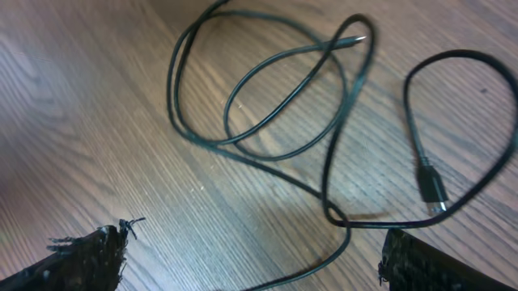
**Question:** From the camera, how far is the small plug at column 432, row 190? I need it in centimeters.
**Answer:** 21

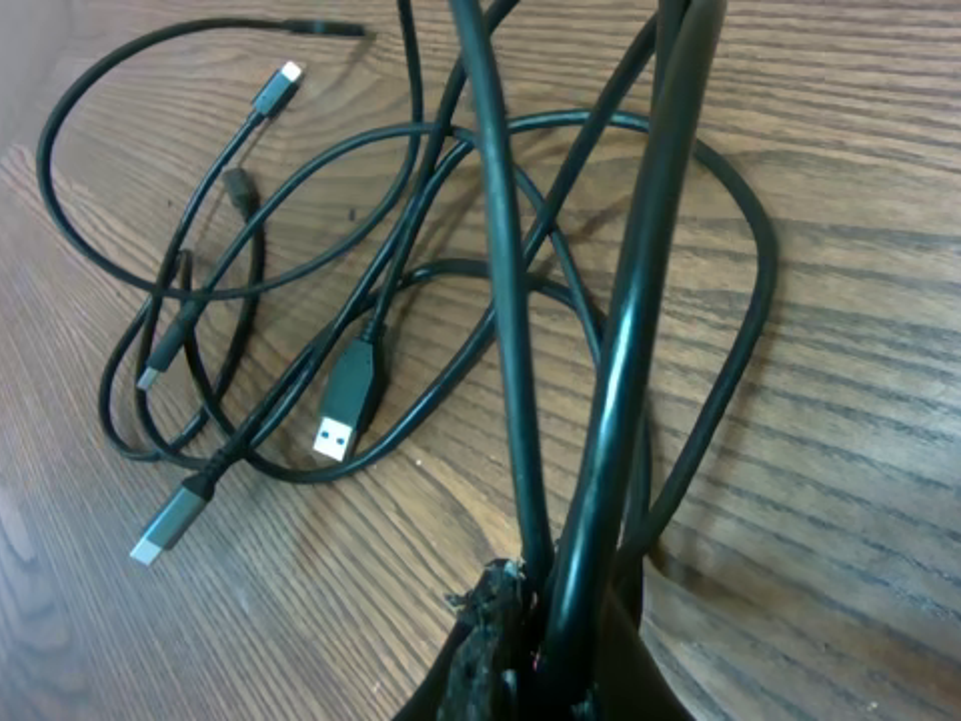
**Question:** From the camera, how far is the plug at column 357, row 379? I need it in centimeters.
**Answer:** 22

